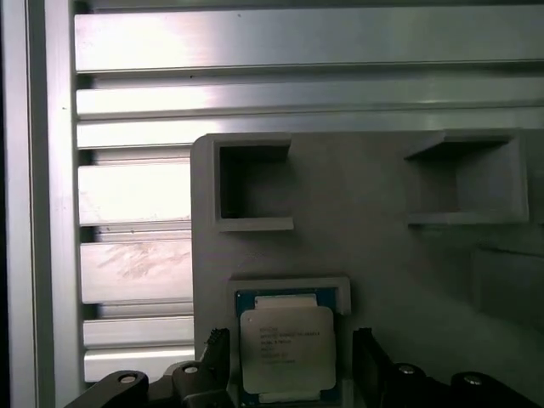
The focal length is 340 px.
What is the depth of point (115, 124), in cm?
17.5
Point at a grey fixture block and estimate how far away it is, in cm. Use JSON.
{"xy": [469, 176], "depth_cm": 16.0}
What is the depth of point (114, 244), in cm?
17.3
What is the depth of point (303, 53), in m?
0.177
